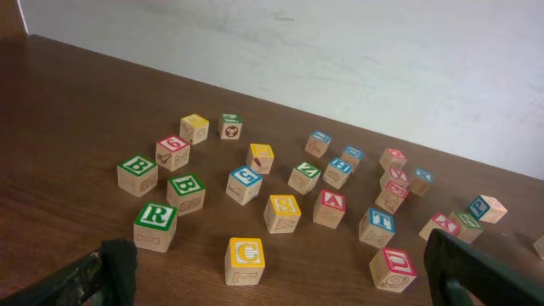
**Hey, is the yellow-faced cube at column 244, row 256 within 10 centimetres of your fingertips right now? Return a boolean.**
false

